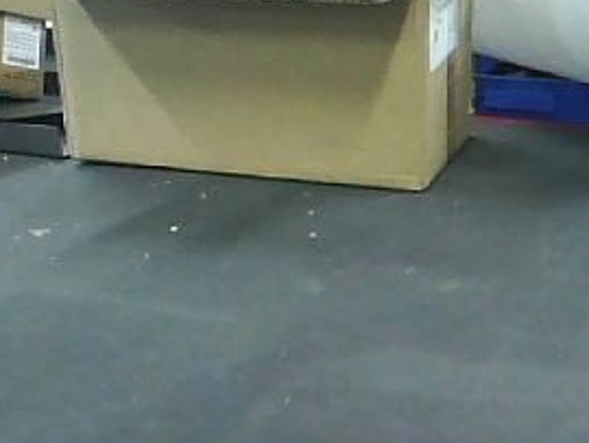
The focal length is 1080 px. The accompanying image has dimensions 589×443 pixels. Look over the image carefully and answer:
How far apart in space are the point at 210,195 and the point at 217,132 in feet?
0.296

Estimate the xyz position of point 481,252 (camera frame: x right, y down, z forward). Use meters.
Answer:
(0.177, 0.028, 1.007)

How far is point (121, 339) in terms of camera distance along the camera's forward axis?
0.865 meters

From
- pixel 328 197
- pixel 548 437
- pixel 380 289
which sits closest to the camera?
pixel 548 437

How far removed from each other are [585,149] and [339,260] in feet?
1.514

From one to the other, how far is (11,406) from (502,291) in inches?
16.14

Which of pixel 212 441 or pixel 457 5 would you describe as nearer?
pixel 212 441

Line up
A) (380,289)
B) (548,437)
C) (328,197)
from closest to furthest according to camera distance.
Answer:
(548,437) → (380,289) → (328,197)

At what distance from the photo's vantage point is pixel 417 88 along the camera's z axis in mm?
1158

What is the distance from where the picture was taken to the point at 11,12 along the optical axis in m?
1.566

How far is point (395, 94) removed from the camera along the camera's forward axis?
116.9 cm

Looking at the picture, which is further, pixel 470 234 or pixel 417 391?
pixel 470 234

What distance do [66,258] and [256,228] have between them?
0.186 metres

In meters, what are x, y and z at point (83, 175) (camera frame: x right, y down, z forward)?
(-0.247, -0.054, 1.313)

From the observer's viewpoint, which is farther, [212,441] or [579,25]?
[579,25]

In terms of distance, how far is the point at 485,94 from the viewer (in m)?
1.535

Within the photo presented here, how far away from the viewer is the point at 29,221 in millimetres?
1157

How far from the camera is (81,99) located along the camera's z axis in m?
1.314

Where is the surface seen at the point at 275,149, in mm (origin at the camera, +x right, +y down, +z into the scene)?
(-20, -82, 1243)

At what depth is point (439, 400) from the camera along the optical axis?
0.738 meters

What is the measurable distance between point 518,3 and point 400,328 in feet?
1.909

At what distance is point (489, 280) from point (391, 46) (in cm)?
32.9

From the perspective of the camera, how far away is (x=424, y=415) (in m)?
0.719
